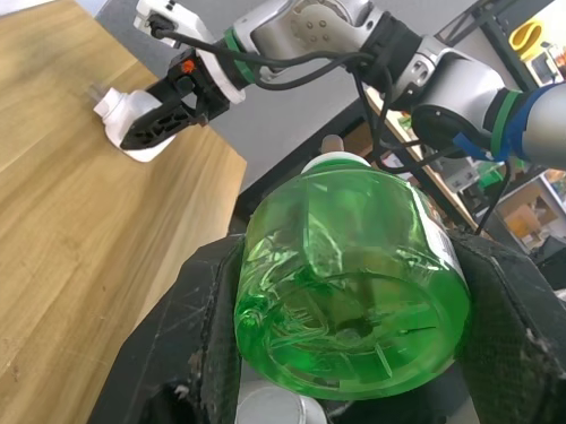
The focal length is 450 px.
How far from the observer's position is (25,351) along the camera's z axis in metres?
0.274

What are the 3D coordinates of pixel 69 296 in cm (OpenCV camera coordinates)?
(-14.6, 5.8, 31.3)

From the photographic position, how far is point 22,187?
1.092 ft

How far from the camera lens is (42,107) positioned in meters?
0.393

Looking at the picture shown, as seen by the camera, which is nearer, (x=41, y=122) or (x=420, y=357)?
(x=420, y=357)

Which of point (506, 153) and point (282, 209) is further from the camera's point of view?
point (506, 153)

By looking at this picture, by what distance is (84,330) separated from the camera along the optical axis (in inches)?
12.12

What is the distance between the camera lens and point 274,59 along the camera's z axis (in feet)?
1.187

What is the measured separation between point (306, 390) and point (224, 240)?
34mm

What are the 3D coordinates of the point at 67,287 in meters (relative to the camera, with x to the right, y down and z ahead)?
(-0.148, 0.052, 0.315)

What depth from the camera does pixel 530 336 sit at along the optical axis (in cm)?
6.0

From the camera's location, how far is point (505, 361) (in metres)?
0.066

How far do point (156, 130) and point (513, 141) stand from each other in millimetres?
308

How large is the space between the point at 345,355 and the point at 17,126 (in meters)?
0.367

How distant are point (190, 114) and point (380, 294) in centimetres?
36.6

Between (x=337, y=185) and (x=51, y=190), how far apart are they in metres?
0.324

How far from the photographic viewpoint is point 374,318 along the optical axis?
0.256 feet

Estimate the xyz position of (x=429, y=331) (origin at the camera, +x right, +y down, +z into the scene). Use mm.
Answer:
(26, 22, 79)

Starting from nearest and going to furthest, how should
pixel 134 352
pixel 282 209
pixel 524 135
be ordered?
pixel 134 352 → pixel 282 209 → pixel 524 135

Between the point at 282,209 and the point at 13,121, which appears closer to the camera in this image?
the point at 282,209

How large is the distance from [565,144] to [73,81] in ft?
1.432

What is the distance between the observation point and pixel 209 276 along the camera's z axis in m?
0.077

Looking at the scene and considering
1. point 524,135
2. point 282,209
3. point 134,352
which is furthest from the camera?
point 524,135
